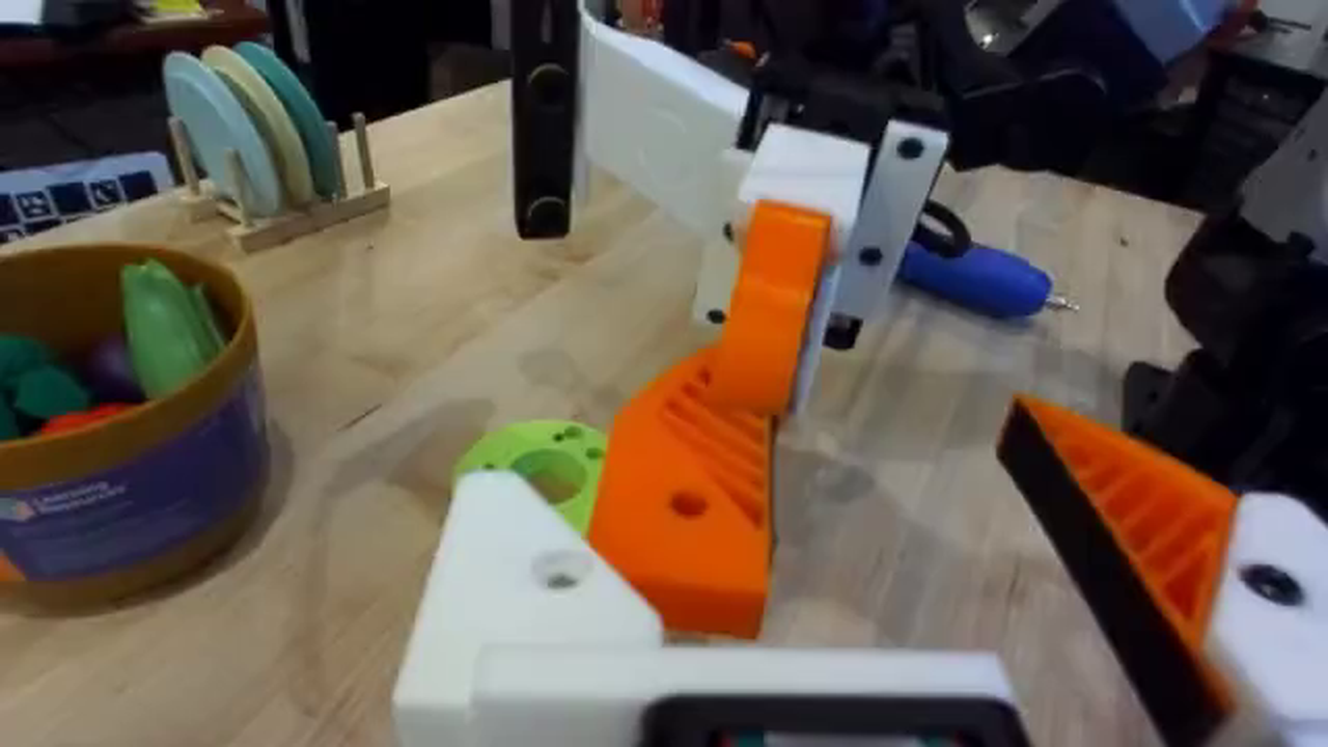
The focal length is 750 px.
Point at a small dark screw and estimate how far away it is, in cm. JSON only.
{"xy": [1270, 582], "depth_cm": 11.3}
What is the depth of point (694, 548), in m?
0.128
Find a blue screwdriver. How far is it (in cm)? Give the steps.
Pixel: (988, 281)
Opposite edges: (980, 313), (1001, 252)
Size in the image = √((1001 − 980)² + (313 − 252)²) = 65 px
True size ≈ 4.7 cm
Depth = focal length × true size ÷ size in the image = 750 × 4.7 ÷ 65 = 54.2 cm
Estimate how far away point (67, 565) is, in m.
0.279
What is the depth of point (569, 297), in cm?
53.1
